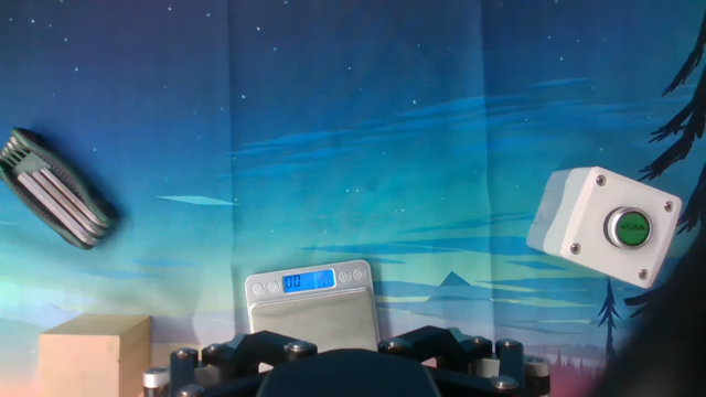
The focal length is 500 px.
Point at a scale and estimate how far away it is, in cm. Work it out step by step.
Pixel: (310, 302)
Opposite edges: (249, 320), (374, 304)
Span in pixels = √((374 − 249)² + (320 − 304)²) = 126 px
Actual span ≈ 10.4 cm
Depth = focal length × actual span ÷ span in pixels = 500 × 10.4 ÷ 126 = 41.3 cm
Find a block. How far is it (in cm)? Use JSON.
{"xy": [96, 347], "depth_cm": 36.3}
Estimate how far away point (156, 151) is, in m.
0.421
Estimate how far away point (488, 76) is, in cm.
42.7
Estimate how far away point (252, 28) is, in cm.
42.4
